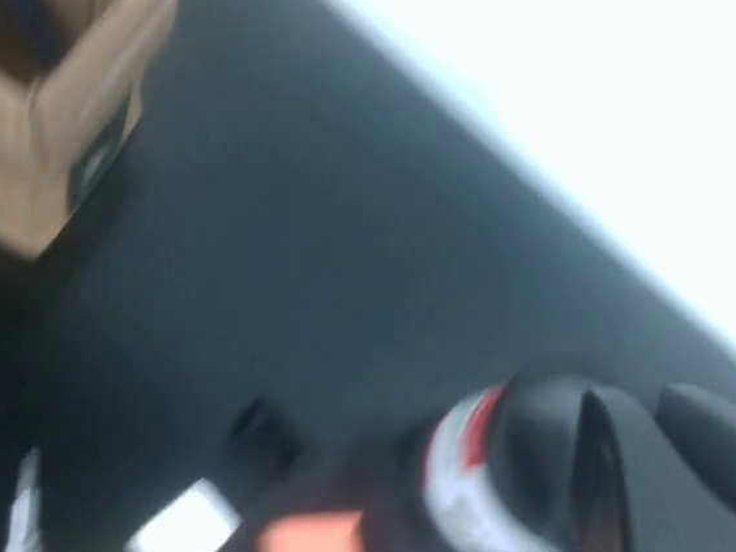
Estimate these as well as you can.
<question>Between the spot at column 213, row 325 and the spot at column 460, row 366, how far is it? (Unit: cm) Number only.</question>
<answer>13.5</answer>
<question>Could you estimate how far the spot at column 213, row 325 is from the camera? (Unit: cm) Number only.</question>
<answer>38.9</answer>
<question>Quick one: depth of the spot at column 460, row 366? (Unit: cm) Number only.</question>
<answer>42.9</answer>
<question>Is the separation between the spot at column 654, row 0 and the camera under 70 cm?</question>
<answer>Yes.</answer>
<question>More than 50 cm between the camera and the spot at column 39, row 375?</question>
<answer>No.</answer>
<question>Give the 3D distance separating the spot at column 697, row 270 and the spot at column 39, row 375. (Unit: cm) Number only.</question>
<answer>37.7</answer>
